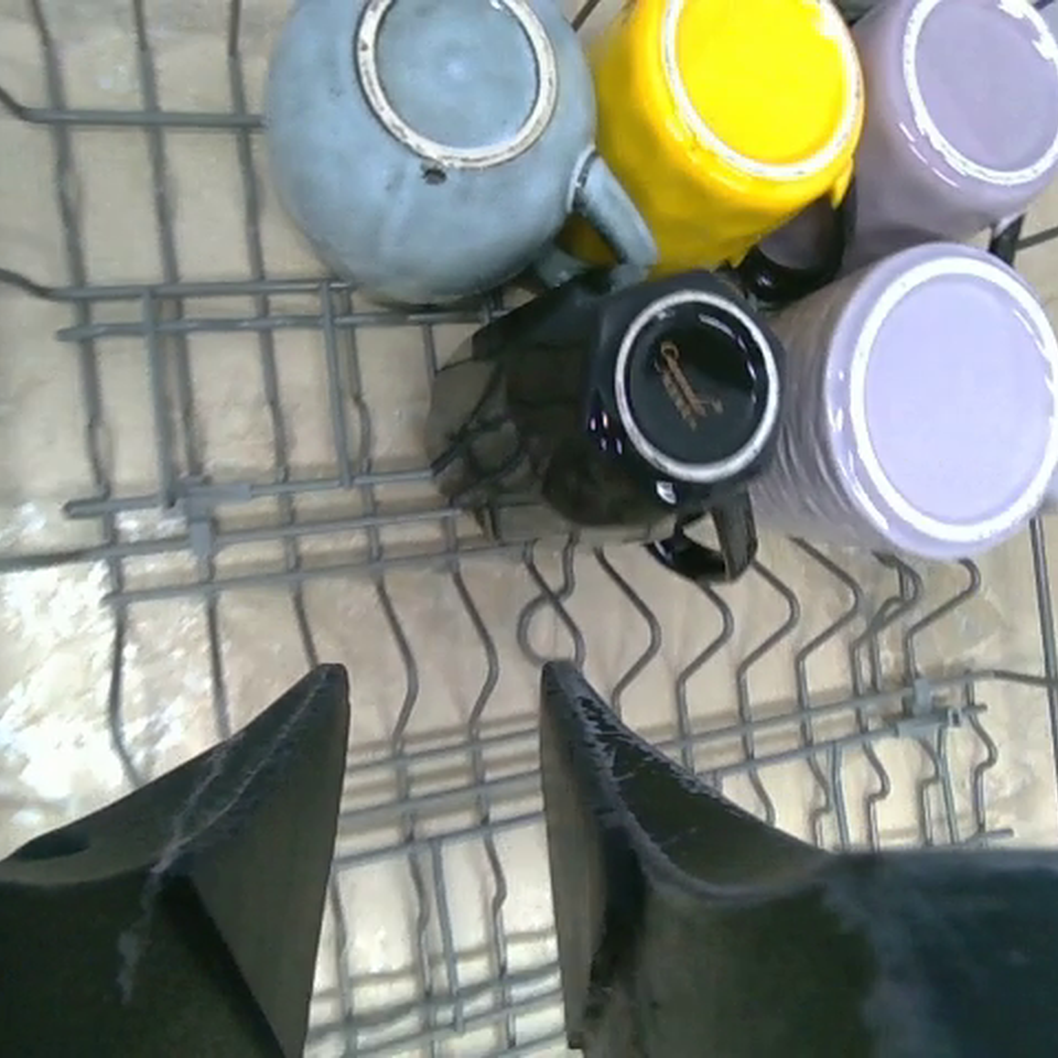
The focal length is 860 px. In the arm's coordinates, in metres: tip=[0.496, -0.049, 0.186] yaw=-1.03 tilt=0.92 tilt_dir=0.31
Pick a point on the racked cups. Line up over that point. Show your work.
Racked cups: at (668, 397)
Spot straight below the gripper: (328, 631)
Error right in the image ≈ 0.068 m
Error up in the image ≈ 0.062 m
Image right, in the arm's axes = (cos(yaw), sin(yaw)) = (cos(-1.03), sin(-1.03)) = (0.515, -0.857)
Image up, in the arm's axes = (-sin(yaw), cos(yaw)) = (0.857, 0.515)
Move = error right × image right + error up × image up = 0.068 × (0.515, -0.857) + 0.062 × (0.857, 0.515) = (0.088, -0.026) m
Goal = tip + move = (0.496, -0.049) + (0.088, -0.026) = (0.584, -0.075) m
Distance to move = √(0.088² + (-0.026)²) = 0.092 m
Lined up before moving (within 0.02 m)? 0.092 ≥ 0.02, so no
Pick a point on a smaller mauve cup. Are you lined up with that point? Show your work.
Smaller mauve cup: at (955, 111)
Spot straight below the gripper: (328, 631)
Error right in the image ≈ 0.187 m
Error up in the image ≈ 0.169 m
Image right, in the arm's axes = (cos(yaw), sin(yaw)) = (cos(-1.03), sin(-1.03)) = (0.515, -0.857)
Image up, in the arm's axes = (-sin(yaw), cos(yaw)) = (0.857, 0.515)
Move = error right × image right + error up × image up = 0.187 × (0.515, -0.857) + 0.169 × (0.857, 0.515) = (0.241, -0.073) m
Goal = tip + move = (0.496, -0.049) + (0.241, -0.073) = (0.737, -0.122) m
Distance to move = √(0.241² + (-0.073)²) = 0.252 m
Lined up (within 0.02 m)? 0.252 ≥ 0.02, so no
